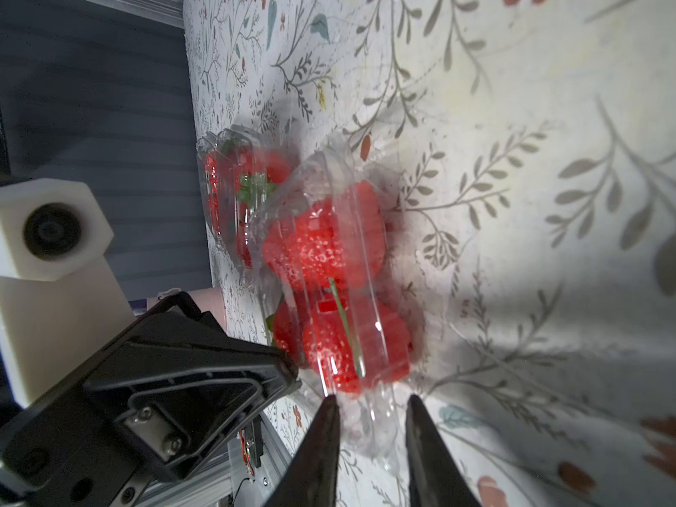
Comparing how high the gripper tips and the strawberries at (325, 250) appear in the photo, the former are lower.
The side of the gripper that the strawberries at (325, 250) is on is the left.
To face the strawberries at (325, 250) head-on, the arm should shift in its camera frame up.
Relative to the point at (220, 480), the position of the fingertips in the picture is higher.
